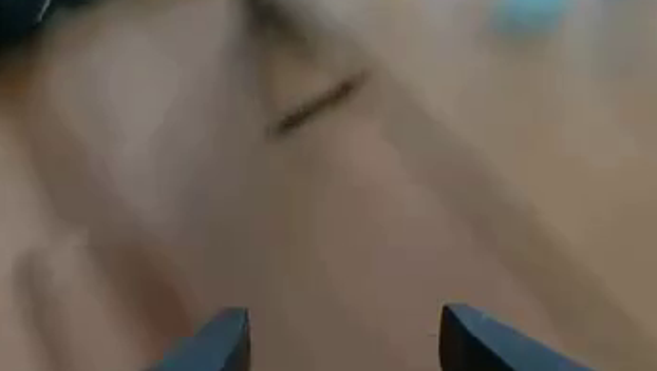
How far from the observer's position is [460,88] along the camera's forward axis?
0.227m

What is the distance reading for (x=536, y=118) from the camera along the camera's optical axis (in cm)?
21.5

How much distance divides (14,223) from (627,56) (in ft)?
1.182

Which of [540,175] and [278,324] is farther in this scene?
[278,324]

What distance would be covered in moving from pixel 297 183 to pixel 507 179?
0.673ft

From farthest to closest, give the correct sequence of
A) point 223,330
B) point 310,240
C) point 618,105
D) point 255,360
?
1. point 310,240
2. point 255,360
3. point 618,105
4. point 223,330

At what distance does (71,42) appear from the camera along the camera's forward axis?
0.498 m

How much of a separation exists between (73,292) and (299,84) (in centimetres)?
20.6

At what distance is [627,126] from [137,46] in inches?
15.11

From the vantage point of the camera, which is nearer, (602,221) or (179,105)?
(602,221)

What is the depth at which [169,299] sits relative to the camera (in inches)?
13.76

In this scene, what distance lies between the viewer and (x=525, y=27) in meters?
0.242

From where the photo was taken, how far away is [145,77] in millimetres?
464

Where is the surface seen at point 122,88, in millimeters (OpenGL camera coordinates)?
(-155, 72, -460)

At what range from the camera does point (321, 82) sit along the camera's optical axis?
440mm

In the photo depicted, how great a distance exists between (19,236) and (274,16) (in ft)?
0.799

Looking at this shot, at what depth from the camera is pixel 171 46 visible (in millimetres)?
483

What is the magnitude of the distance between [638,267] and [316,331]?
18.7cm

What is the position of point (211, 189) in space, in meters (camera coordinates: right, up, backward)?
(-0.076, -0.003, -0.395)

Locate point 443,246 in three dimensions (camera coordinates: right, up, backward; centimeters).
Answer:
(6.5, -3.5, -35.6)

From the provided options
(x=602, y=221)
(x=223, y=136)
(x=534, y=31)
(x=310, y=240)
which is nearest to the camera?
(x=602, y=221)

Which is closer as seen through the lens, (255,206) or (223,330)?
(223,330)

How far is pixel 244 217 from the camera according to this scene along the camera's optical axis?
379 mm
